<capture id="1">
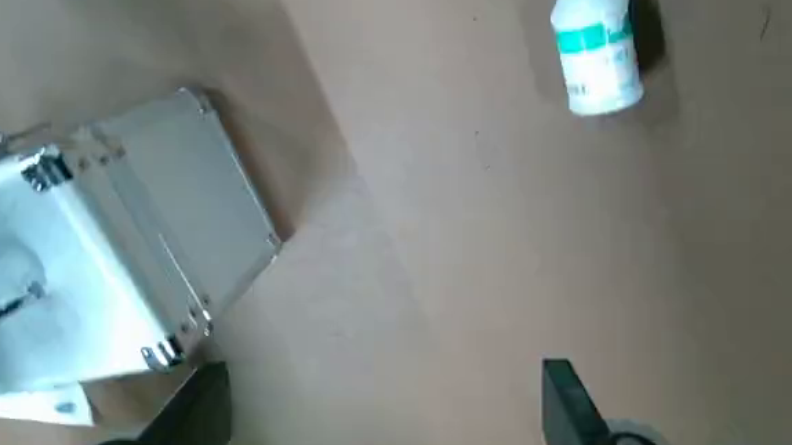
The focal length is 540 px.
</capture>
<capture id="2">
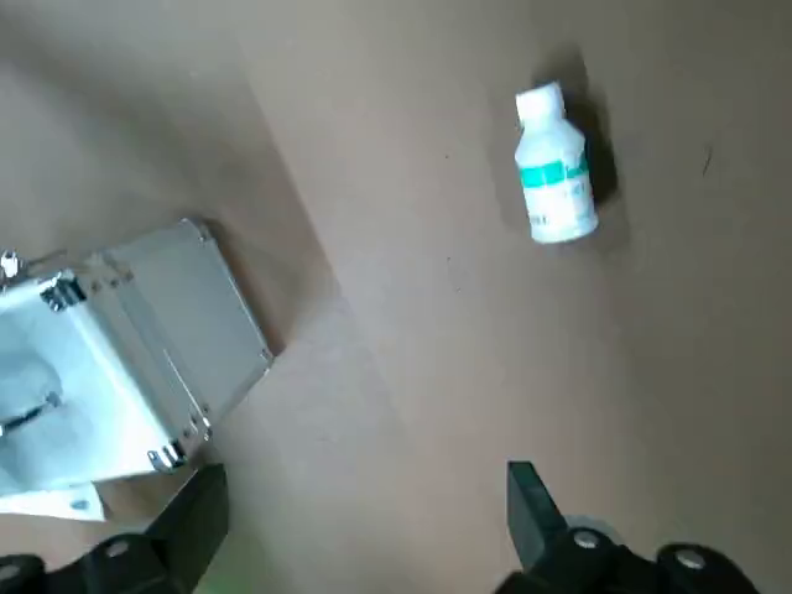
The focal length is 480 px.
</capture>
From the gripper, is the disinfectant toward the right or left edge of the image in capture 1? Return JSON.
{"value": "right"}
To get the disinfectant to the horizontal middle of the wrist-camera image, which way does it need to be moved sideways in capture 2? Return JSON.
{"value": "left"}
